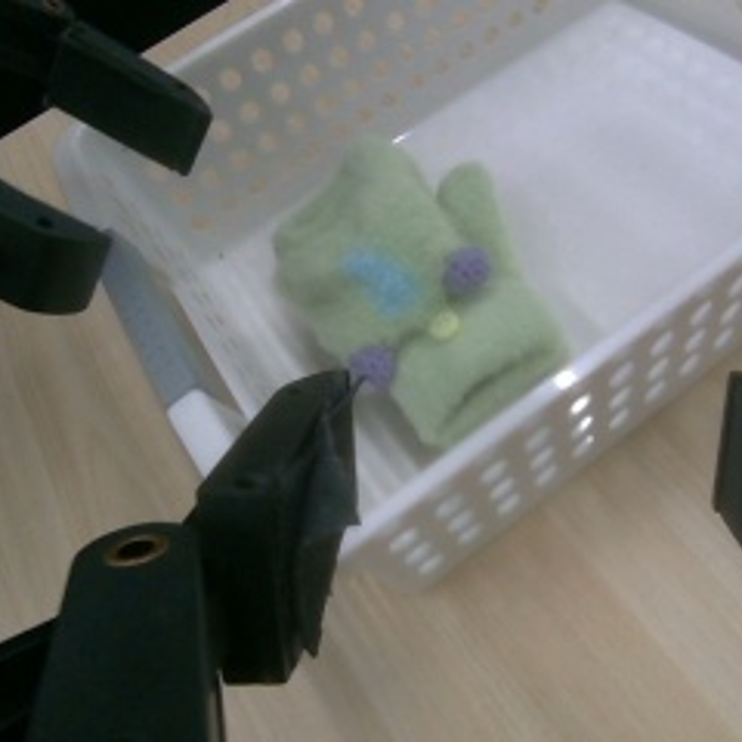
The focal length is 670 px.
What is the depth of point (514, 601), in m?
0.215
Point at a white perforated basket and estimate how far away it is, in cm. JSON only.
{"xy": [709, 137], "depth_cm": 29.2}
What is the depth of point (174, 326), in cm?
19.7
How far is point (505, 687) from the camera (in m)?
0.203
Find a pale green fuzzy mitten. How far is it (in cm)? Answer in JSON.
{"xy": [397, 270], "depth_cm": 22.3}
